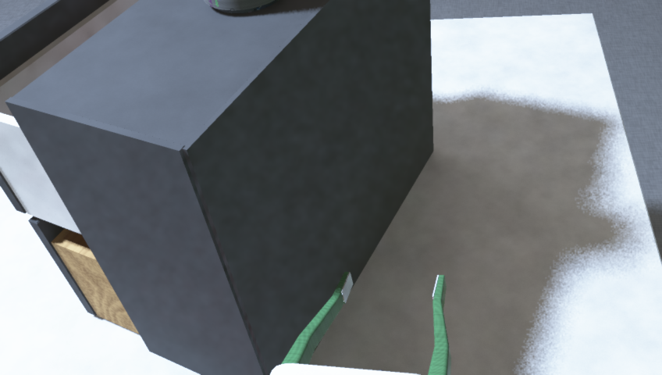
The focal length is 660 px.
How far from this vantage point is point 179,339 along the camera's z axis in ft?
1.982

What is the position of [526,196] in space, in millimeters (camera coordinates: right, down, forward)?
(225, 10, 757)

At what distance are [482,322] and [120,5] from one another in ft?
1.520

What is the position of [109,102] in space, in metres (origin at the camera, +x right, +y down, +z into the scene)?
(-0.146, -0.056, 0.435)

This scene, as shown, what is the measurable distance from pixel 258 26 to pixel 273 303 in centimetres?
22.1

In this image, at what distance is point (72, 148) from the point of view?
45.1cm

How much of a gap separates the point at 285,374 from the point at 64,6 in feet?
1.283

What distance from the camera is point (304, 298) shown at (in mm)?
591

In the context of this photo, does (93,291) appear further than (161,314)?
Yes

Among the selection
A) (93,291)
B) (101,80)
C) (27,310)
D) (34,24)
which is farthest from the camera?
(27,310)

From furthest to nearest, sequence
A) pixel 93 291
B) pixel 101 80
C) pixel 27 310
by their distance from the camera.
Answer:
pixel 27 310, pixel 93 291, pixel 101 80

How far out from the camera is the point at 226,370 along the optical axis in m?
0.600

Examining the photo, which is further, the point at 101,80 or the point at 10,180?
the point at 10,180

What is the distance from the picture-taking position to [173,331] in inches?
23.51

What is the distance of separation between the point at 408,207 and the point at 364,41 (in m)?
0.256

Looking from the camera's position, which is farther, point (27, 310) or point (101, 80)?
point (27, 310)

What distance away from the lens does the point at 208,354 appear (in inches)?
23.36

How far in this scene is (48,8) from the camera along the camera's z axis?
56.7cm

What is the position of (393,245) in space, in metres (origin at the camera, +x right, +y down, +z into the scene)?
(0.069, 0.064, 0.729)

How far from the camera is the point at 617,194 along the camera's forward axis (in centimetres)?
74.2

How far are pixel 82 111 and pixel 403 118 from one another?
1.203 feet

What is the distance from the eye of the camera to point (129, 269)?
1.798ft

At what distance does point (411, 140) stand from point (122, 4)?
0.337 metres
